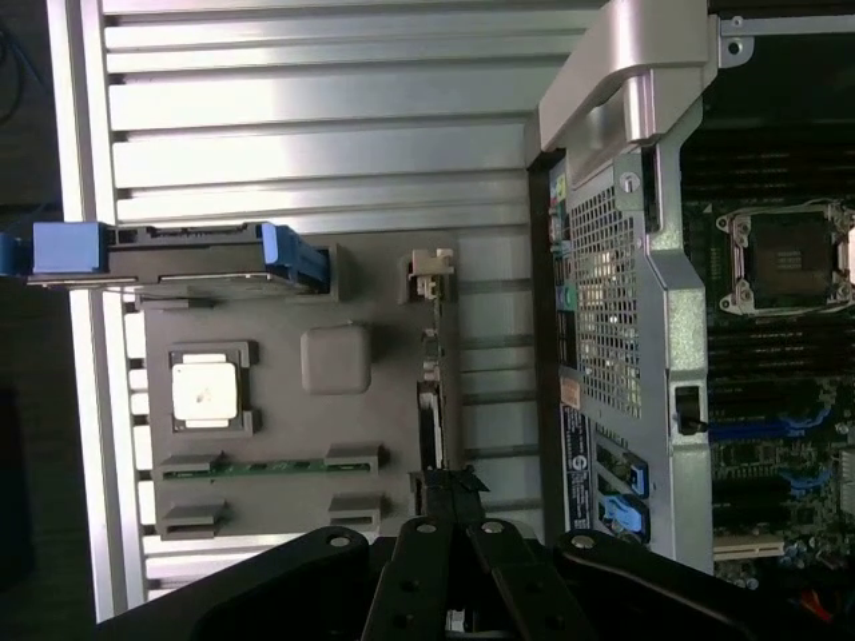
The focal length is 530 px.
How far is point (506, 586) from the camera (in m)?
0.084
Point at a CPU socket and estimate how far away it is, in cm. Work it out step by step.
Position in the image: (791, 250)
Edge pixels: (785, 207), (788, 314)
Size in pixels = sqrt((788 - 785)^2 + (314 - 207)^2) = 107 px
Real size: about 7.4 cm
Depth = focal length * real size / size in pixels = 530 * 7.4 / 107 = 36.7 cm
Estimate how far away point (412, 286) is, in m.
0.339
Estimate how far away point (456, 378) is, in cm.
37.6
